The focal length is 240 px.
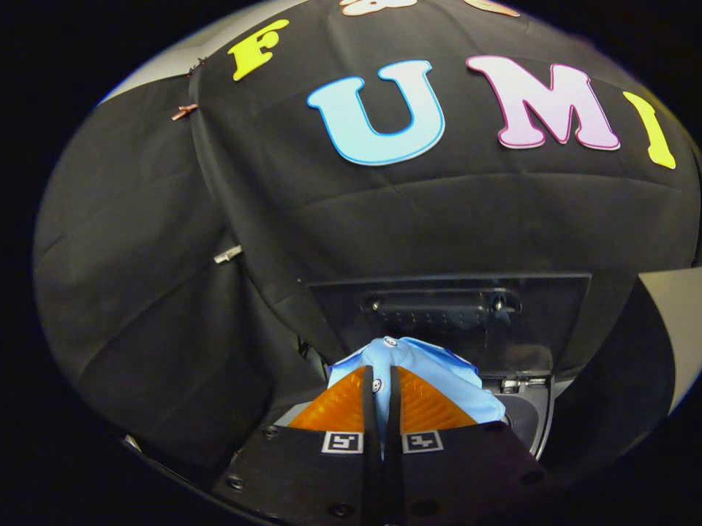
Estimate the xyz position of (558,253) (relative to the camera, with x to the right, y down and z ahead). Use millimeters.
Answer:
(525, -37, 444)

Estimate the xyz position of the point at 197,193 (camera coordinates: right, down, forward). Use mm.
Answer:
(-513, -260, 637)

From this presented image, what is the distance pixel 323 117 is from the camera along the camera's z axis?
49.0 cm

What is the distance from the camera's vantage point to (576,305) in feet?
0.572

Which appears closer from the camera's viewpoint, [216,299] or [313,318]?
[216,299]

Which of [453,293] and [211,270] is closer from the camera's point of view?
[453,293]

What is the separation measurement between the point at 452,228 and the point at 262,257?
2.042 ft

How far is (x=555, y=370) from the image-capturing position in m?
0.219

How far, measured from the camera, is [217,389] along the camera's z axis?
0.658m

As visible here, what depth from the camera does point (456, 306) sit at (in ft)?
0.800

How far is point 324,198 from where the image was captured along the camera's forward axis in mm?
620

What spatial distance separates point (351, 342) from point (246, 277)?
59.2 centimetres

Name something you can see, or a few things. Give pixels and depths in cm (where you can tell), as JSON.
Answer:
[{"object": "light-blue shirt", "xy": [421, 365]}, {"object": "raised lid", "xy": [450, 321], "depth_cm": 26.1}, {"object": "washing machine", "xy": [531, 416], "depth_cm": 19.4}]

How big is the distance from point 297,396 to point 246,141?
1.372m

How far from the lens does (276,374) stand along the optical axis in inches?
41.30

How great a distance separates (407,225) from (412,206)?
5.8 cm

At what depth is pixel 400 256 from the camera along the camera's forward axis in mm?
637

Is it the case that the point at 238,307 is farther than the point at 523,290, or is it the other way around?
the point at 238,307
